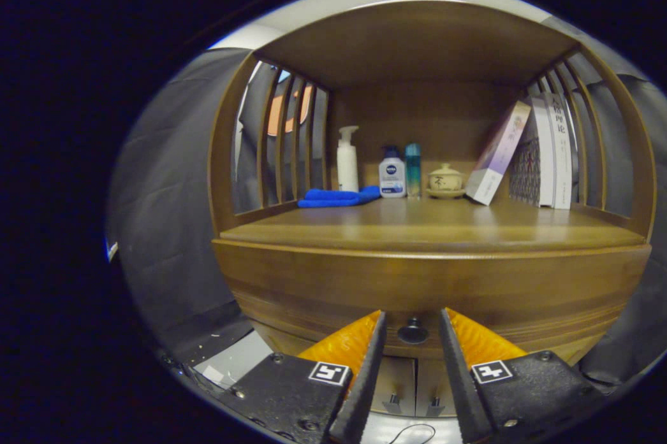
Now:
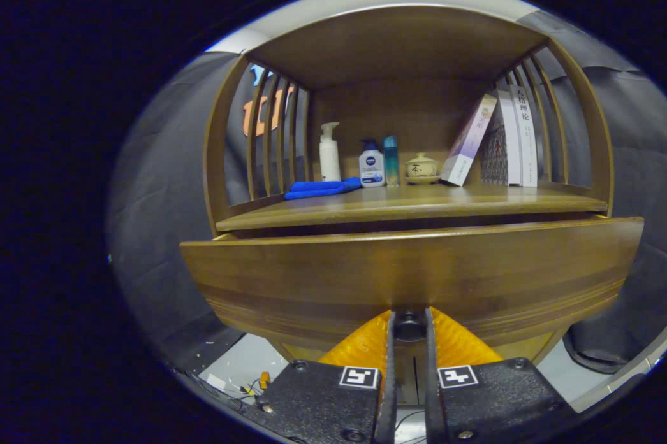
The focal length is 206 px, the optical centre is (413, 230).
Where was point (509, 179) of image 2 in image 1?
[541, 200]
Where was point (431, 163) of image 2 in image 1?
[456, 176]
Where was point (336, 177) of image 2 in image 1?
[353, 185]
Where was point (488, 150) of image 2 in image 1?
[519, 164]
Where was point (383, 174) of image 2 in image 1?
[404, 185]
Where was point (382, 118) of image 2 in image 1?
[406, 123]
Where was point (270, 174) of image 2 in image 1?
[282, 176]
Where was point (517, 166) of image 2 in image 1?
[550, 185]
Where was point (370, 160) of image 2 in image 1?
[391, 169]
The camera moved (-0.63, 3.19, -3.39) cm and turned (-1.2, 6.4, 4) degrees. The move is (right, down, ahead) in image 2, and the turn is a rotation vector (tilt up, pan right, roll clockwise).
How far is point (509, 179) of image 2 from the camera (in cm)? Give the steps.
Same point in image 1: (541, 200)
Lens distortion: too large to triangulate
Depth ≈ 35.5 cm
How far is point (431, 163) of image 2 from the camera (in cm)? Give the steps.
Same point in image 1: (456, 176)
Lens distortion: too large to triangulate
Depth ≈ 43.2 cm
